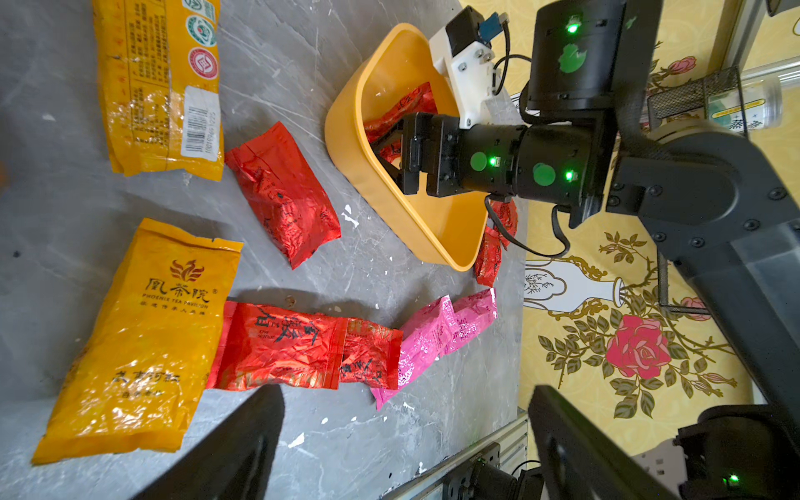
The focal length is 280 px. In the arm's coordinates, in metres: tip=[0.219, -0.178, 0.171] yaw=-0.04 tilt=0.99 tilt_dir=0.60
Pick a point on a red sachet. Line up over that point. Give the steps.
Red sachet: at (284, 193)
Spot straight below the gripper: (226, 328)
Error right in the picture ≈ 0.027 m
Error up in the picture ≈ 0.091 m
Picture right, in the arm's axes = (cos(yaw), sin(yaw)) = (cos(-0.04), sin(-0.04)) = (0.999, -0.040)
Picture up, in the arm's axes = (-sin(yaw), cos(yaw)) = (0.040, 0.999)
Move = error right × picture right + error up × picture up = 0.027 × (0.999, -0.040) + 0.091 × (0.040, 0.999) = (0.031, 0.090) m
New position = tip + move = (0.219, -0.178) + (0.031, 0.090) = (0.250, -0.088) m
Distance to move = √(0.031² + 0.090²) = 0.095 m
Already lined up (within 0.02 m)? 0.095 ≥ 0.02, so no
